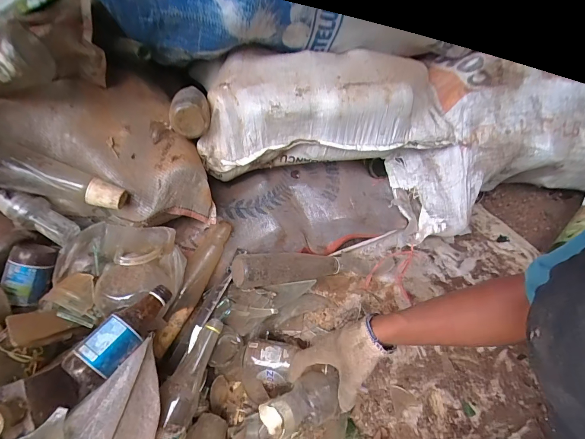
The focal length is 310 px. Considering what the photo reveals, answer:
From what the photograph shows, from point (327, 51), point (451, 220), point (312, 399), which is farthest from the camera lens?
point (451, 220)

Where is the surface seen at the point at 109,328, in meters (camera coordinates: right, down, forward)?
(-0.220, 0.131, 0.376)

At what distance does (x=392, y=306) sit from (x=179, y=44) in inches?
24.46

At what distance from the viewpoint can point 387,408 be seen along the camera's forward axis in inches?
19.51

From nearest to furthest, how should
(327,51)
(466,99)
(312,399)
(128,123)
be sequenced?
1. (312,399)
2. (128,123)
3. (327,51)
4. (466,99)

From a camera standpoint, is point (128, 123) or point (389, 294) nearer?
point (128, 123)

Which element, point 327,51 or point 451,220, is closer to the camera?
point 327,51

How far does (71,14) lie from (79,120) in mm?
151

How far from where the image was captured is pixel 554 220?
74.1 cm

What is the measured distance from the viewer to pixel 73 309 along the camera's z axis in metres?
0.417

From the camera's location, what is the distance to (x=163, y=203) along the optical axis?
1.579 feet

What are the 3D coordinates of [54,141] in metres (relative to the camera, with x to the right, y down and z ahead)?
(-0.348, -0.114, 0.459)

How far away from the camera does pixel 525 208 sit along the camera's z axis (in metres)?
0.792

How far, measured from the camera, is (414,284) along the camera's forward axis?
0.651 metres

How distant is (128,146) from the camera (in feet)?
1.588

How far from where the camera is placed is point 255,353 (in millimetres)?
533

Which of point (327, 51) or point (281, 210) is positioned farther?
point (281, 210)

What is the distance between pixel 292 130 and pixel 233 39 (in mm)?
171

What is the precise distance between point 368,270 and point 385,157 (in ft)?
0.820

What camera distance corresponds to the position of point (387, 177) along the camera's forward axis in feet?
2.324

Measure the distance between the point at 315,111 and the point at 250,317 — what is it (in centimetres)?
37.8

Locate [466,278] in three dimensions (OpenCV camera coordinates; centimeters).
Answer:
(36.2, 12.3, 65.3)

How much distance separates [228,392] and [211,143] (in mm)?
438
